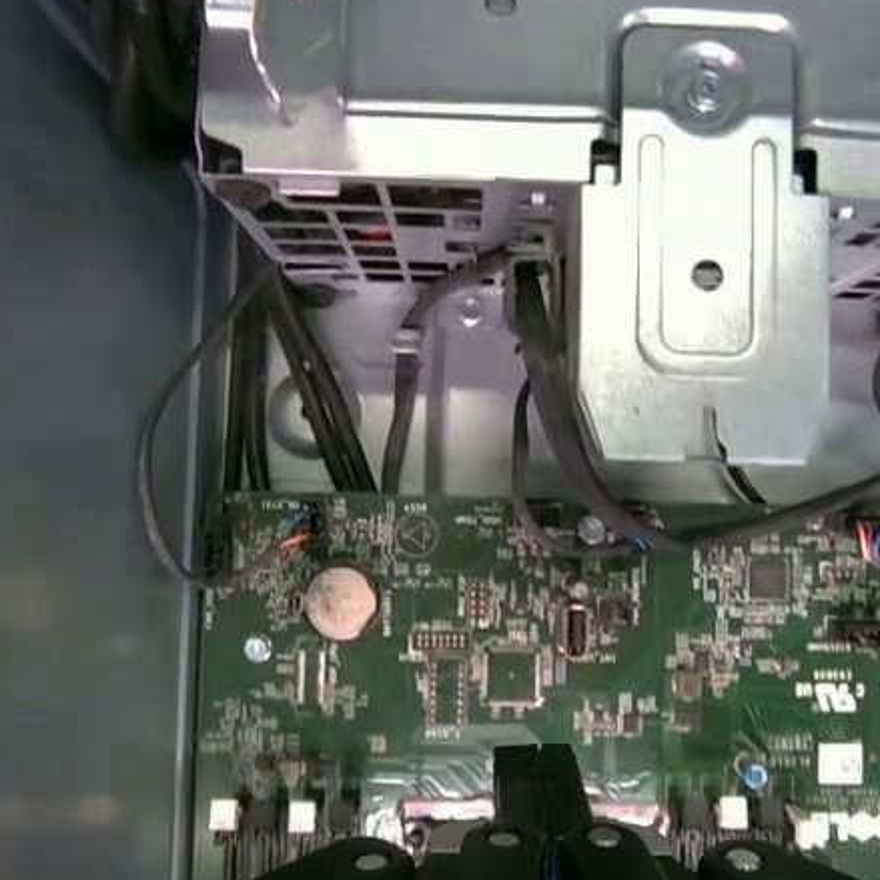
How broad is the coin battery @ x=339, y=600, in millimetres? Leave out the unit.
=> 20
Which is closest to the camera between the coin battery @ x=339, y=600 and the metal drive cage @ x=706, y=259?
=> metal drive cage
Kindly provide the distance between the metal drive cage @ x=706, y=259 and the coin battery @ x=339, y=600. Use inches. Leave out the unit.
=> 5.2
